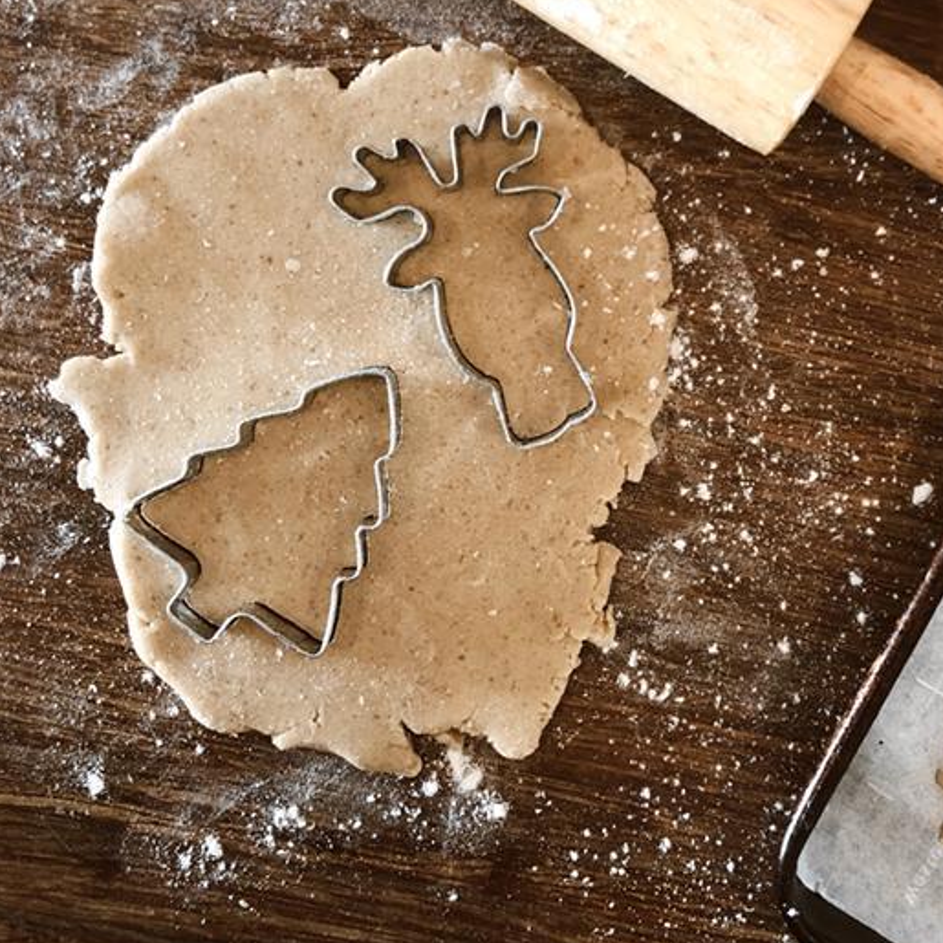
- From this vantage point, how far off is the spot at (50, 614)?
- approx. 710 millimeters
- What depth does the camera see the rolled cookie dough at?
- approx. 707 millimeters
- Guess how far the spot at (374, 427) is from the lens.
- approx. 705 millimeters
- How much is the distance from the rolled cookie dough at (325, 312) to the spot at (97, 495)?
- approx. 91 millimeters
